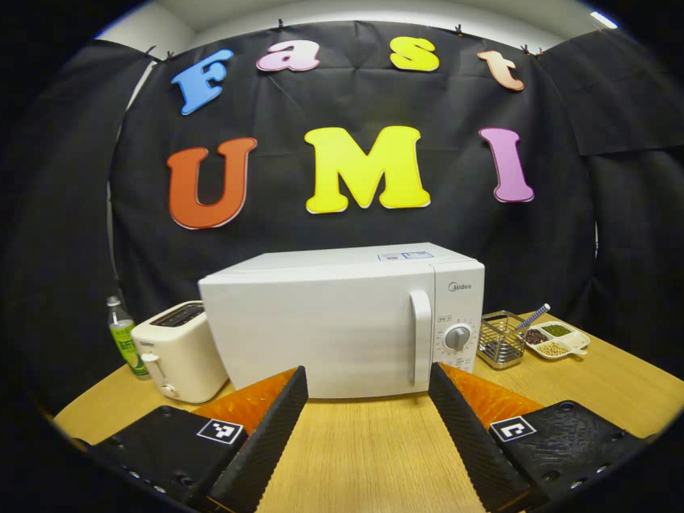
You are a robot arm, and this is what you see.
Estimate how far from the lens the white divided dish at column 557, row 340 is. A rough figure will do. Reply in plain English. The range from the camera to the white divided dish at column 557, row 340 is 37 centimeters.
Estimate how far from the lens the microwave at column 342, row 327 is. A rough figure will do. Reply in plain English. The range from the camera to the microwave at column 342, row 327 is 31 centimeters.
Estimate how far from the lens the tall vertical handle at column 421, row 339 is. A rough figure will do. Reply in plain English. The range from the camera to the tall vertical handle at column 421, row 339 is 30 centimeters.
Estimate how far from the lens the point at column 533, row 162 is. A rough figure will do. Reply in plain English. The range from the camera to the point at column 533, row 162 is 63 centimeters.
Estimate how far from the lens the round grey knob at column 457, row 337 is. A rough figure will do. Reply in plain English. The range from the camera to the round grey knob at column 457, row 337 is 30 centimeters.
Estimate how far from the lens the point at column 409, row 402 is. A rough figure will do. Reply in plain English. The range from the camera to the point at column 409, row 402 is 31 centimeters.
